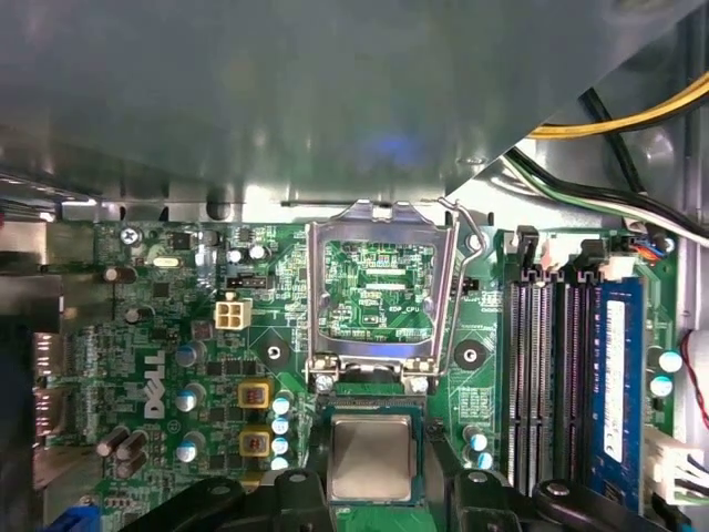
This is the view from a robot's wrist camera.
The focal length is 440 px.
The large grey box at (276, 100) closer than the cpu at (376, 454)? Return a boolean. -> True
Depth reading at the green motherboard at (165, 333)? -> 6.7 inches.
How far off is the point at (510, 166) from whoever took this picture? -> 6.3 inches.
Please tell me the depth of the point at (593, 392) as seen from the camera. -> 6.4 inches.
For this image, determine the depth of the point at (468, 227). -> 6.7 inches.
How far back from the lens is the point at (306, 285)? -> 6.6 inches.
